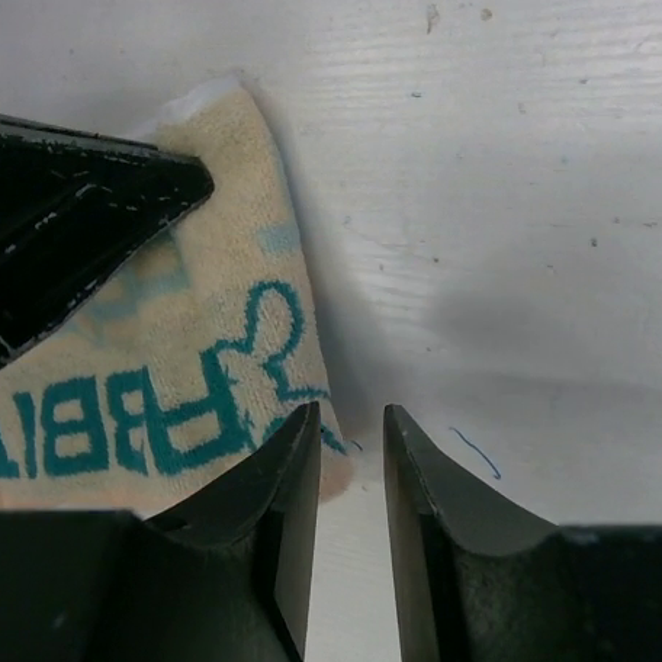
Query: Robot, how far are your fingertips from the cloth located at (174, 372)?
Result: 0.089 m
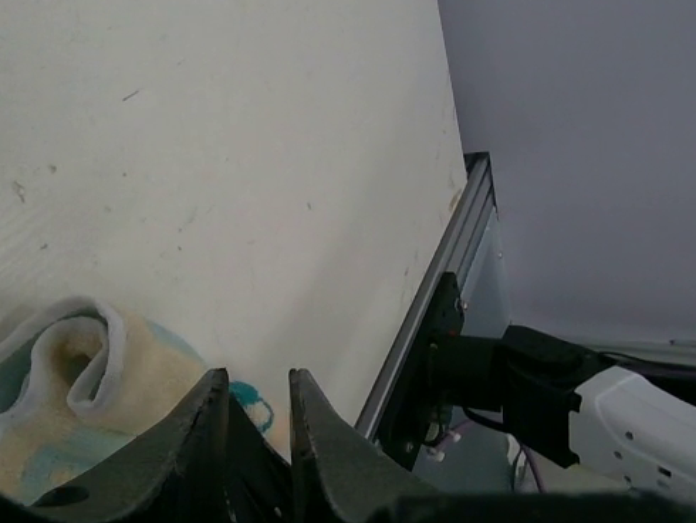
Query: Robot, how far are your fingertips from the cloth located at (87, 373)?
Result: 0.053 m
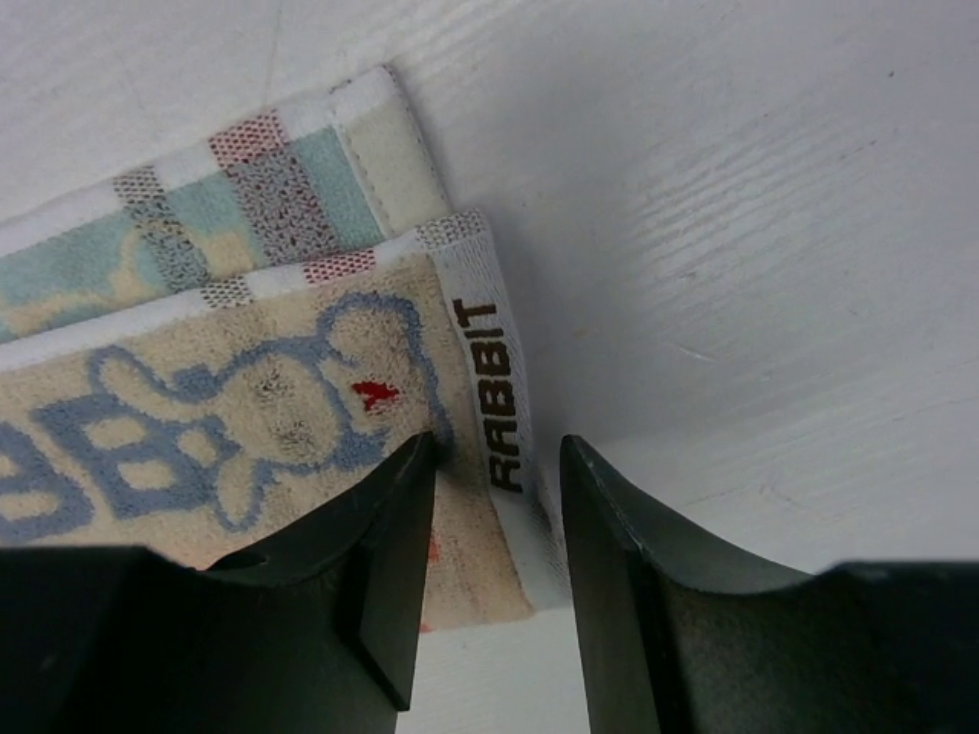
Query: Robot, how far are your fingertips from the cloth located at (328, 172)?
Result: 0.074 m
